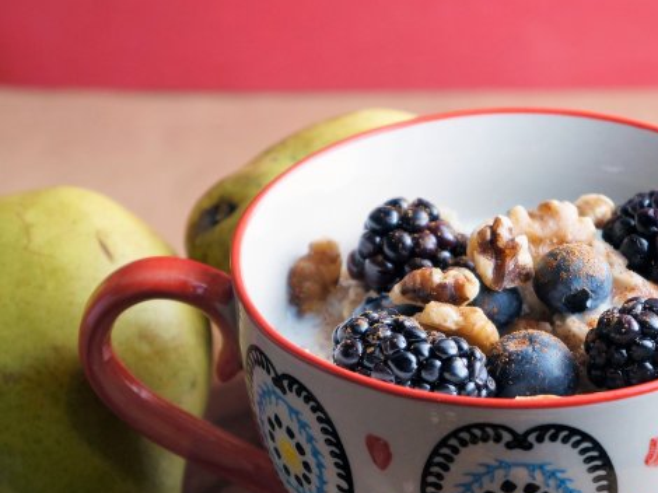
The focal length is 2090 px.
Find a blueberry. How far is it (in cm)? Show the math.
Position in the image: (532, 364)
Opposite edges: (487, 359), (577, 371)
Size in pixels = sqrt((577 - 487)**2 + (371 - 359)**2) = 91 px
Real size ~ 1.6 cm
Depth = focal length * real size / size in pixels = 2090 * 1.6 / 91 = 36.7 cm
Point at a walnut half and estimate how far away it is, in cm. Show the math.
Position in the image: (436, 287)
Opposite edges: (391, 290), (479, 283)
Size in pixels = sqrt((479 - 391)**2 + (290 - 283)**2) = 88 px
Real size ~ 1.6 cm
Depth = focal length * real size / size in pixels = 2090 * 1.6 / 88 = 38.0 cm
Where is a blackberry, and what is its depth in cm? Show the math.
Position in the image: (410, 355)
Opposite edges: (333, 334), (493, 381)
Size in pixels = sqrt((493 - 333)**2 + (381 - 334)**2) = 167 px
Real size ~ 2.9 cm
Depth = focal length * real size / size in pixels = 2090 * 2.9 / 167 = 36.3 cm
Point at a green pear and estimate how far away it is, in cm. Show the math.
Position in the image: (261, 174)
Opposite edges: (185, 241), (401, 109)
Size in pixels = sqrt((401 - 185)**2 + (241 - 109)**2) = 253 px
Real size ~ 6.1 cm
Depth = focal length * real size / size in pixels = 2090 * 6.1 / 253 = 50.4 cm
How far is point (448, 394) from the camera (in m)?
0.355
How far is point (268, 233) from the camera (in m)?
0.411
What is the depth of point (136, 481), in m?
0.430
